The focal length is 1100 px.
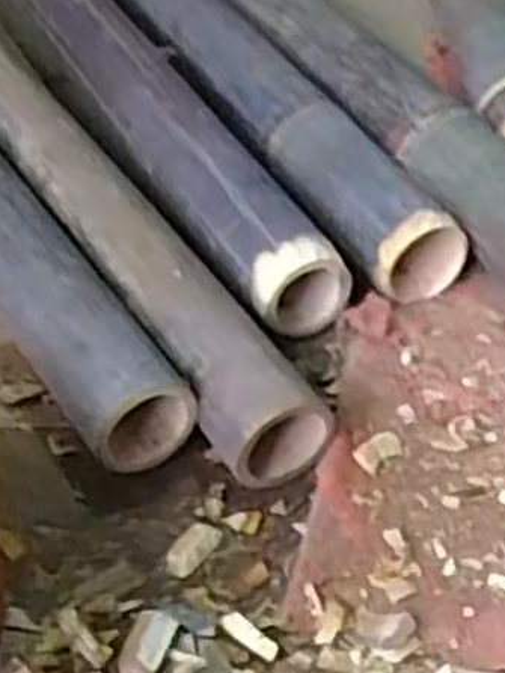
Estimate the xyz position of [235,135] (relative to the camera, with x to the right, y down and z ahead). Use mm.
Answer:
(-10, -122, 698)

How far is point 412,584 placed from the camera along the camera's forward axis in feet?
1.642

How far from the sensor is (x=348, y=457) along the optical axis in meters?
0.547

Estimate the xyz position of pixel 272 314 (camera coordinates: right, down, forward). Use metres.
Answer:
(0.011, -0.011, 0.611)

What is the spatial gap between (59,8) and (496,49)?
11.99 inches

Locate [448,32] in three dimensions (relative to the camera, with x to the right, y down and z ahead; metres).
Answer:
(0.149, -0.229, 0.874)

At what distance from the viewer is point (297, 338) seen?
0.629m

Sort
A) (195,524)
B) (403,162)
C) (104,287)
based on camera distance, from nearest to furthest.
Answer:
(195,524) → (104,287) → (403,162)

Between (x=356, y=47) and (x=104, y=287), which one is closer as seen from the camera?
(x=104, y=287)

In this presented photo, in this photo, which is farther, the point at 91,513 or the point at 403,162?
the point at 403,162

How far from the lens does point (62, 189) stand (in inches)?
24.89

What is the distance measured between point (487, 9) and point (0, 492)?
500 millimetres

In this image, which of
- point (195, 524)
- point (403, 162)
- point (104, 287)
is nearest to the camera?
point (195, 524)

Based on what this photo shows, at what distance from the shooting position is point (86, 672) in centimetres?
44.2

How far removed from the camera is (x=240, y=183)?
642mm

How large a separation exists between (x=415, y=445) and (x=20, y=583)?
21.0 cm

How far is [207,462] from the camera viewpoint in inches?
21.95

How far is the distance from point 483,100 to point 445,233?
147 millimetres

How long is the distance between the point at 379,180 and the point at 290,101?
92 mm

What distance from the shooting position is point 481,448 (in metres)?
0.567

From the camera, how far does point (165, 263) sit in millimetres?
590

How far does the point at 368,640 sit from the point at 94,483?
0.520 ft
